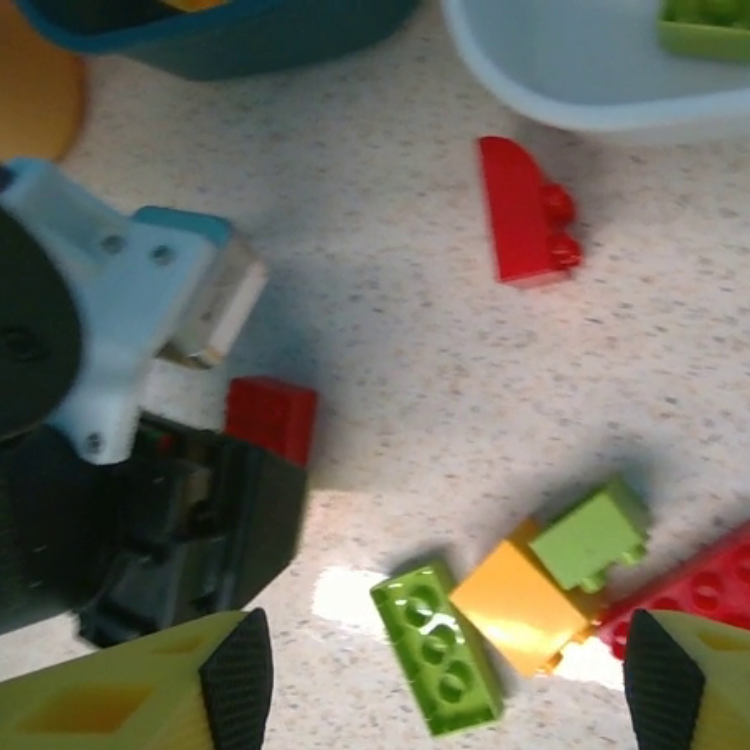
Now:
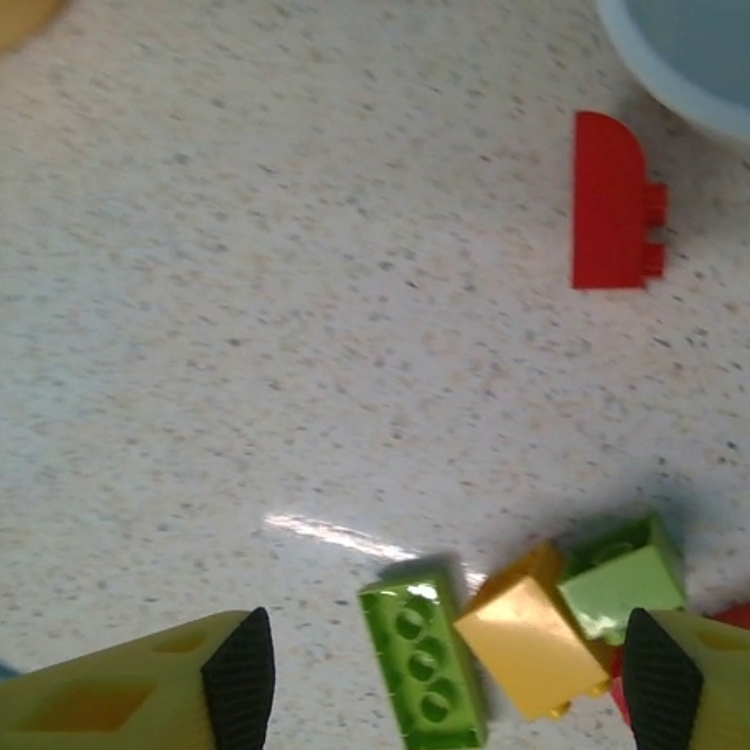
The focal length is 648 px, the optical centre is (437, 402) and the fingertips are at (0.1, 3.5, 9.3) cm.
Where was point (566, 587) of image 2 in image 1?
[538, 545]
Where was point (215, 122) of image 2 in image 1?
[201, 205]
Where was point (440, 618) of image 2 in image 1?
[446, 605]
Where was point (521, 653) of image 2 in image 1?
[516, 621]
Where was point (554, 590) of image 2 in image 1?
[532, 553]
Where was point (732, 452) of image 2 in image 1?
[672, 406]
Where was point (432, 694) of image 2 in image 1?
[447, 676]
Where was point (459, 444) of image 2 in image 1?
[438, 442]
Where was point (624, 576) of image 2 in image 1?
[586, 525]
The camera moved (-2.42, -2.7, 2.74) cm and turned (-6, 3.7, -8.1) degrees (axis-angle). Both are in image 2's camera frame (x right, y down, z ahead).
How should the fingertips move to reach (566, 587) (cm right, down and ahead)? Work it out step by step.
Same point in image 1: (538, 545)
Lens distortion: small
Without the rotation = (538, 545) rotated by (6, -3.7, 8.1) degrees = (478, 484)
Disparity in y = 484 - 587 = -103 px
Pixels from centre = 484 - 402 = 82 px
Depth = (focal length · move down - pixels from centre · move ahead) / disparity = (648 · (-2.7) - 82 · 2.74) / (-103) = (-1749.6 - 224.68) / (-103) = -1974.28 / (-103) = 19.2 cm
Right of the camera = (x - centre x) · depth / focal length = (566 - 437) · 19.2 / 648 = 3.8 cm
Down from the camera = (y - centre y) · depth / focal length = (587 - 402) · 19.2 / 648 = 5.5 cm
From the fingertips = (right, down, depth) - fingertips = (3.8, 5.5, 19.2) - (0.1, 3.5, 9.3) = (3.7, 2.0, 9.9) cm
Is that point where the fingertips would close? no
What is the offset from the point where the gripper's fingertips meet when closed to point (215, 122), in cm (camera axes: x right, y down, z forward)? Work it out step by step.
Same point in image 1: (201, 205)
Lens distortion: small
Without the rotation = (201, 205) rotated by (6, -3.7, 8.1) degrees = (179, 85)
Disparity in y = 85 - 122 = -37 px
Pixels from centre = 85 - 402 = -317 px
Depth = (focal length · move down - pixels from centre · move ahead) / disparity = (648 · (-2.7) - (-317) · 2.74) / (-37) = (-1749.6 - (-868.58)) / (-37) = -881.02 / (-37) = 23.8 cm
Right of the camera ≈ -8.3 cm
Down from the camera ≈ -10.4 cm
From the fingertips = (right, down, depth) - fingertips = (-8.3, -10.4, 23.8) - (0.1, 3.5, 9.3) = (-8.4, -13.9, 14.5) cm
Is that point where the fingertips would close? no
